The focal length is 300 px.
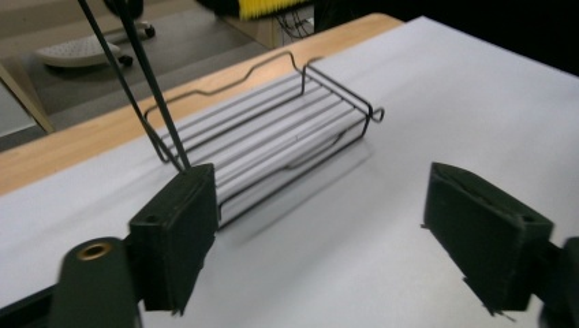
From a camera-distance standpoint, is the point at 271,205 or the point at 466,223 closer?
the point at 466,223

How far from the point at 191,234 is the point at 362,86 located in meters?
0.38

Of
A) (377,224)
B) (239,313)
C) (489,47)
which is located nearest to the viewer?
(239,313)

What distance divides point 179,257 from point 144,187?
0.25 meters

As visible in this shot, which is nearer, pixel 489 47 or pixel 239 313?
pixel 239 313

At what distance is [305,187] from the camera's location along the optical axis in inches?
11.62

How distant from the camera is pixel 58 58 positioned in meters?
1.40

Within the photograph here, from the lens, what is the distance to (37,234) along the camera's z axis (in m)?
0.26

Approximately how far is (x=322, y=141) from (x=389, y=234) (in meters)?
0.13

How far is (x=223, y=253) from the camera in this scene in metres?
0.25

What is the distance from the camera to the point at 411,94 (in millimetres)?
403

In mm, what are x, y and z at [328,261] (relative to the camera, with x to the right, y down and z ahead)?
(32, 81, 245)

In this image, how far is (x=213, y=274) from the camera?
0.776ft

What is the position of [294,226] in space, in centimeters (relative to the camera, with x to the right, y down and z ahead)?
(0.4, 5.6, 26.6)

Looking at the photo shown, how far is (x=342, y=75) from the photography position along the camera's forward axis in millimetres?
434

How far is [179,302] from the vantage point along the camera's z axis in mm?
69

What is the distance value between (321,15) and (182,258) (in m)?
1.61

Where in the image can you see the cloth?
[273,7]
